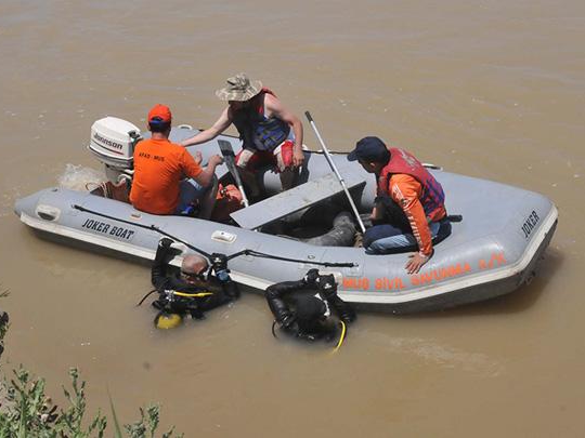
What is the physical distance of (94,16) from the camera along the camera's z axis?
11.2 m

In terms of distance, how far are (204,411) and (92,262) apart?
1948mm

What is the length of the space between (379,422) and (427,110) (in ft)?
14.6

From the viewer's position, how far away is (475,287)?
4956 millimetres

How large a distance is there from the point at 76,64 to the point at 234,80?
478cm

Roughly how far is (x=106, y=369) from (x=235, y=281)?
106cm

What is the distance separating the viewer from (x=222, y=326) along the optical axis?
5.32m

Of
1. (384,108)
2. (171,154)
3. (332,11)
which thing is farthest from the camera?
(332,11)

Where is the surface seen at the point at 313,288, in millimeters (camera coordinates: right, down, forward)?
(138, 453, 5041)

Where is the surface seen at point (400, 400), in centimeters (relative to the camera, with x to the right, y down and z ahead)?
(66, 111, 468)

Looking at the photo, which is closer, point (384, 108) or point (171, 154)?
point (171, 154)

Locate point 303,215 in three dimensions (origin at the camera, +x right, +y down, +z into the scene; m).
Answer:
(0.09, -0.03, 6.10)

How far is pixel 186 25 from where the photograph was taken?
1079 cm

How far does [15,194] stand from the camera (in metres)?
7.22

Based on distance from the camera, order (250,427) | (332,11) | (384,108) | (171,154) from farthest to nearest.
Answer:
(332,11)
(384,108)
(171,154)
(250,427)

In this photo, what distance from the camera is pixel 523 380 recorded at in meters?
4.75

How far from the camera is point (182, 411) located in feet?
15.3

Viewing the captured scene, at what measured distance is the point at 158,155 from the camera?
5467 mm

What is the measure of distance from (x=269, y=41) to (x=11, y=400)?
751 cm

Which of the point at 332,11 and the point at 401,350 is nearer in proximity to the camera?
the point at 401,350

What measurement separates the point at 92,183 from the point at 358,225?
8.19 ft

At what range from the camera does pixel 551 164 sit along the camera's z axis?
23.2ft

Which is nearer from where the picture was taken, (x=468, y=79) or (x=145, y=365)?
(x=145, y=365)
